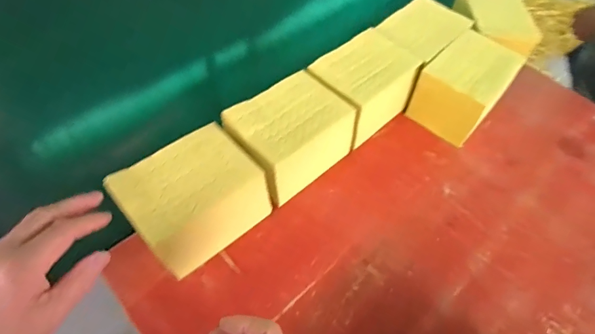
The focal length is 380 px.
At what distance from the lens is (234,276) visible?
516mm

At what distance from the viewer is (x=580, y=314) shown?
0.523 meters

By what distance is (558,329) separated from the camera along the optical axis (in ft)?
1.673

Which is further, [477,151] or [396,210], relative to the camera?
[477,151]

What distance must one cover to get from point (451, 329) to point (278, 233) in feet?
0.878

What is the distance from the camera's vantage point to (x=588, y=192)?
0.641m

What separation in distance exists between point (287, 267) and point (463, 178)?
33.8 cm

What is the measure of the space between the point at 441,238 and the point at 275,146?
0.295 m

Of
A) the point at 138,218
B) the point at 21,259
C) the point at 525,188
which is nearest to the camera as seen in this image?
the point at 21,259

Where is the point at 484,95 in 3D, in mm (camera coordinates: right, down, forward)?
(295, -113, 592)

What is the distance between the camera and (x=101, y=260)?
322mm

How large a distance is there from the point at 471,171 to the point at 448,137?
0.233ft

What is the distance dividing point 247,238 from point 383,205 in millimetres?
220

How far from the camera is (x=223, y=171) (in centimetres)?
48.9

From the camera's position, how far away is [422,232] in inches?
22.96

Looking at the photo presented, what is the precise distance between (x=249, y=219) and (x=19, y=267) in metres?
0.294

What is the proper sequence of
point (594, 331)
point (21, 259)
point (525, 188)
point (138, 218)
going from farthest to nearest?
point (525, 188) → point (594, 331) → point (138, 218) → point (21, 259)

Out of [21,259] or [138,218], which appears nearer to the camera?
[21,259]

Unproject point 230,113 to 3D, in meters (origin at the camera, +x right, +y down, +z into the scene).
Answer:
(-0.095, -0.075, 0.531)

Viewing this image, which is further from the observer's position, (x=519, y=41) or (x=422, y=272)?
(x=519, y=41)

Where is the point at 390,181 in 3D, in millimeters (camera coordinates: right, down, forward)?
(153, 23, 621)

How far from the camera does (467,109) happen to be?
608 millimetres

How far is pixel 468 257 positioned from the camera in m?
0.564
